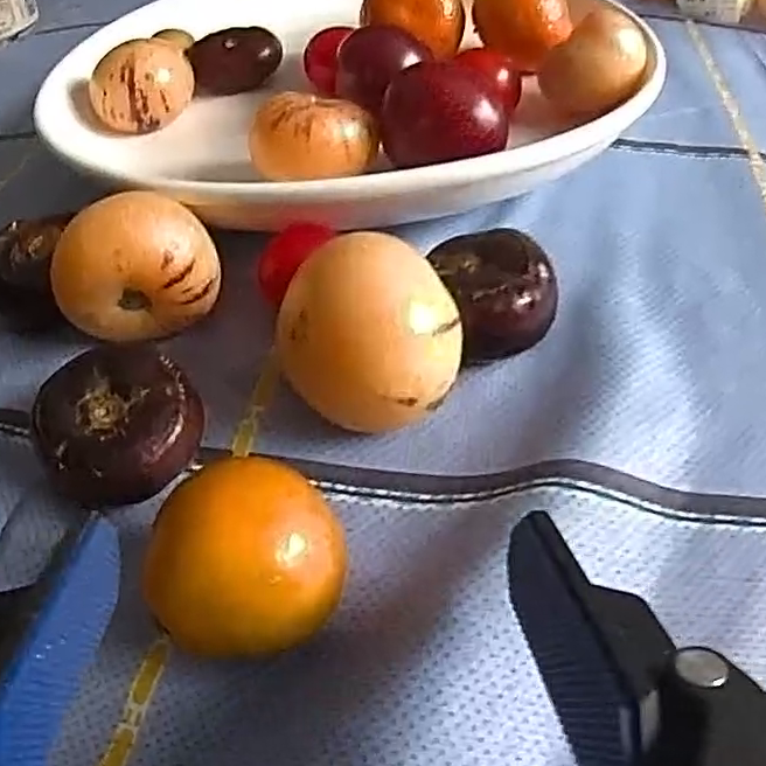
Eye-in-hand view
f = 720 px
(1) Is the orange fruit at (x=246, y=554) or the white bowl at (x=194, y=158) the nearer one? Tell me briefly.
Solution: Should be the orange fruit.
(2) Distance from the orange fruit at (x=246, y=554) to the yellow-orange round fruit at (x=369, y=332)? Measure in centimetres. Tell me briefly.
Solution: They're about 5.6 centimetres apart.
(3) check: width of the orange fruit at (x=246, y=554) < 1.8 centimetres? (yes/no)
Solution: no
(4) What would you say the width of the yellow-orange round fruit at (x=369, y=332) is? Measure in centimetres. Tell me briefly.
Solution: Roughly 4.3 centimetres.
